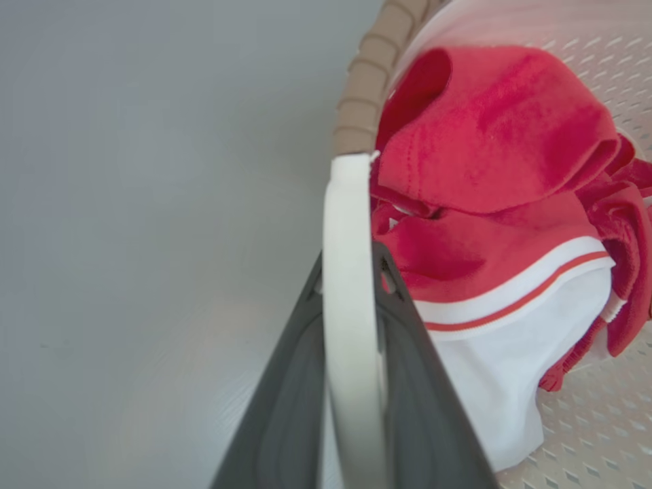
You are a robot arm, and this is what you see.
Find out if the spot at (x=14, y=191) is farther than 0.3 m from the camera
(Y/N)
N.
